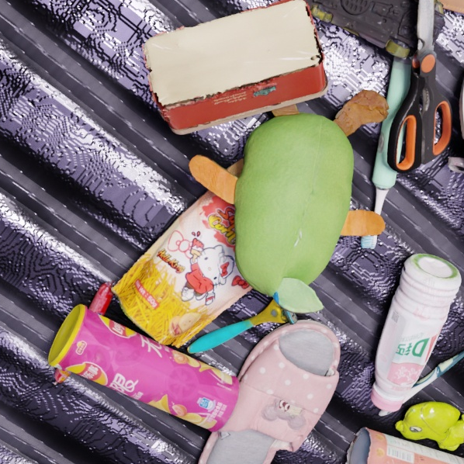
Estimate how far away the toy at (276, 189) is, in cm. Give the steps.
Opposite edges: (293, 113), (293, 313)
Actual size across the view ≈ 20.9 cm
Size in pixels = 313 − 113 = 200 px
Focal length ≈ 710 px
Depth = focal length × actual size ÷ size in pixels = 710 × 20.9 ÷ 200 = 74.2 cm
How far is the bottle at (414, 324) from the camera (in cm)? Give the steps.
Opposite edges: (438, 256), (384, 414)
Actual size across the view ≈ 19.9 cm
Size in pixels = √((438 − 384)² + (414 − 256)²) = 167 px
Depth = focal length × actual size ÷ size in pixels = 710 × 19.9 ÷ 167 = 84.6 cm
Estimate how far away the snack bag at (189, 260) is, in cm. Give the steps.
Opposite edges: (234, 209), (127, 317)
Actual size across the view ≈ 17.0 cm
Size in pixels = √((234 − 127)² + (317 − 209)²) = 152 px
Depth = focal length × actual size ÷ size in pixels = 710 × 17.0 ÷ 152 = 79.4 cm
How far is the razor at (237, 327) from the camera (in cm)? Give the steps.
Opposite edges: (187, 348), (294, 314)
Actual size across the view ≈ 13.3 cm
Size in pixels = √((294 − 187)² + (348 − 314)²) = 112 px
Depth = focal length × actual size ÷ size in pixels = 710 × 13.3 ÷ 112 = 84.3 cm
